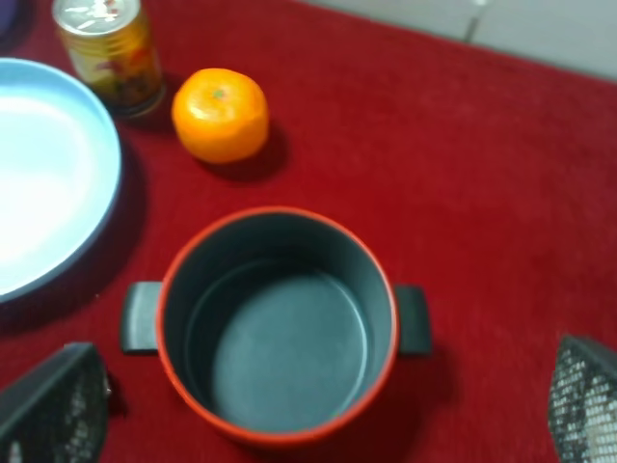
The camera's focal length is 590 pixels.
1. Camera distance of the point at (366, 53)? Use a full sentence.
Seen from the camera, the point at (366, 53) lies at a depth of 21 inches.
2. Let me know the depth of the point at (174, 234). Use a full sentence.
The range from the camera to the point at (174, 234) is 18 inches.
3. how far away is the pot seen at (278, 323) from the camera in this shot
Use a full sentence.
The range from the camera to the pot seen at (278, 323) is 16 inches.
4. Measure the pot seen at (278, 323) to the point at (188, 220), straight line. Use a full sentence.
In the real scene, the pot seen at (278, 323) and the point at (188, 220) are separated by 4 inches, point to point.
5. Guess how far the point at (391, 98) is from the lens. Use a full sentence.
The image puts the point at (391, 98) at a depth of 20 inches.
6. Can you tell how far the point at (188, 220) is from the camera? Use a full sentence.
The distance from the camera to the point at (188, 220) is 18 inches.
7. Which is at less depth: the point at (330, 334) or the point at (360, 163)? Use a full sentence.
Of the point at (330, 334) and the point at (360, 163), the camera is closer to the point at (330, 334).
8. From where this photo was taken, how far away is the point at (254, 277)? Tell me briefly.
The depth of the point at (254, 277) is 17 inches.
